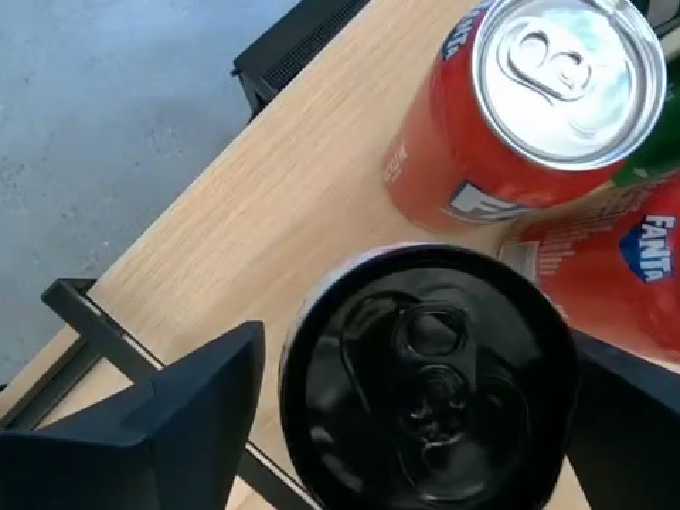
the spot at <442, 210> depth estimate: 18.1 cm
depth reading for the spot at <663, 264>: 12.5 cm
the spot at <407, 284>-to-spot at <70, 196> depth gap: 92.6 cm
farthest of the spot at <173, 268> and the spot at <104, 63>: the spot at <104, 63>
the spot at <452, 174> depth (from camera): 14.6 cm
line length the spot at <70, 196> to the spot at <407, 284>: 111.0 cm
